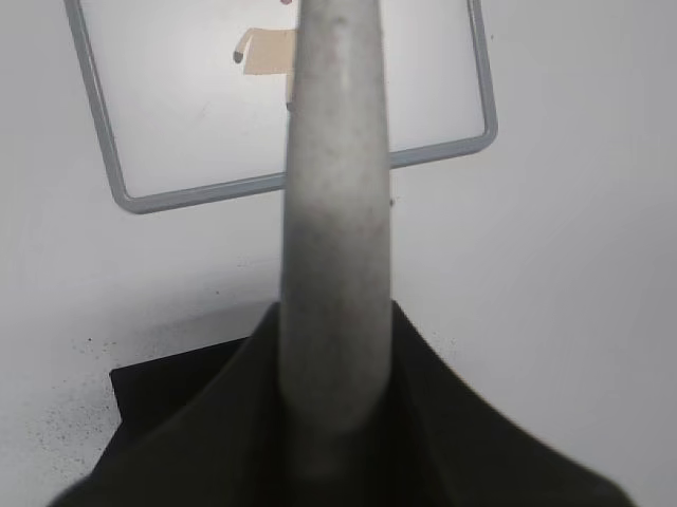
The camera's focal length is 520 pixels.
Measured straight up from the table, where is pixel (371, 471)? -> 0.223 meters
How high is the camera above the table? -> 0.304 meters
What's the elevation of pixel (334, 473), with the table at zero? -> 0.224 meters
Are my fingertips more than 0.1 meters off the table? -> yes
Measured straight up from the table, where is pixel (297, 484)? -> 0.222 meters
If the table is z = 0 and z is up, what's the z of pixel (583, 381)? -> 0.000 meters
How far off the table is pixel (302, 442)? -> 0.223 meters
